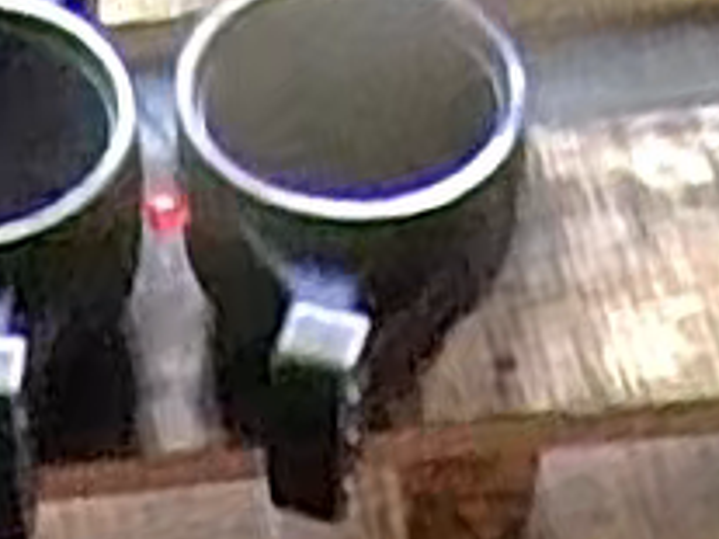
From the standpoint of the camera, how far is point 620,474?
839 mm

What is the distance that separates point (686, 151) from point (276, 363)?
248 millimetres

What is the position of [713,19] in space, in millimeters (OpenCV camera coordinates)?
(162, -115, 1003)

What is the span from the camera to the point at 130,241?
763 millimetres

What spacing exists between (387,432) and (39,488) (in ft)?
0.41

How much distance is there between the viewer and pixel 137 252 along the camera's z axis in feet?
2.52

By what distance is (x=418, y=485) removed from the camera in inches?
30.75

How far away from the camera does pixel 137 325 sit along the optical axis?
0.80m

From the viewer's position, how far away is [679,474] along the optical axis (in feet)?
2.77

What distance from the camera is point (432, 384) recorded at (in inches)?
29.74

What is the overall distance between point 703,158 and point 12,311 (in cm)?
30.6

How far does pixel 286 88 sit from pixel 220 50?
3.1 centimetres

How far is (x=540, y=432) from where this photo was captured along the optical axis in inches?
30.44

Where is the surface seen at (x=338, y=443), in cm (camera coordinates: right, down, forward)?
(-0.7, 5.5, 68.3)

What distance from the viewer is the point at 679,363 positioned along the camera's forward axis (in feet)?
2.53

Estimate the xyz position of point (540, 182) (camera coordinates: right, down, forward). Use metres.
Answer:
(0.068, -0.033, 0.822)
